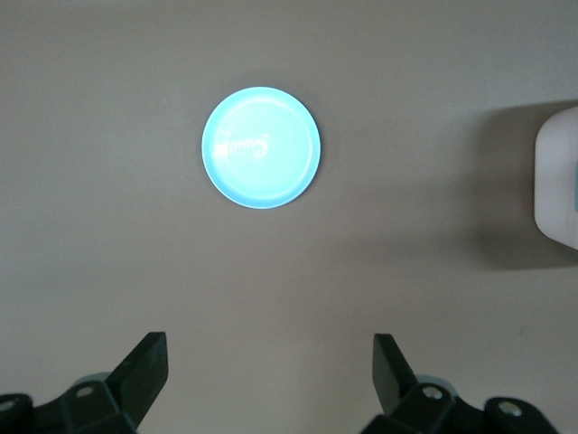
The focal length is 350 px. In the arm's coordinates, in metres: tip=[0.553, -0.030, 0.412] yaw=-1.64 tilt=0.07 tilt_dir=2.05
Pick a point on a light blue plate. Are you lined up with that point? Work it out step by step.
Light blue plate: pixel (262, 144)
Spot straight below the gripper: (301, 226)
Offset right in the image: about -0.058 m
Offset up in the image: about 0.134 m
Image right, in the arm's axes = (cos(yaw), sin(yaw)) = (cos(-1.64), sin(-1.64)) = (-0.069, -0.998)
Image up, in the arm's axes = (-sin(yaw), cos(yaw)) = (0.998, -0.069)
Move = offset right * image right + offset up * image up = -0.058 * (-0.069, -0.998) + 0.134 * (0.998, -0.069) = (0.138, 0.049) m
Target = tip + move = (0.553, -0.030) + (0.138, 0.049) = (0.691, 0.019) m
Length of the move = sqrt(0.138^2 + 0.049^2) = 0.146 m
Lined up (within 0.02 m)? 0.146 >= 0.02, so no
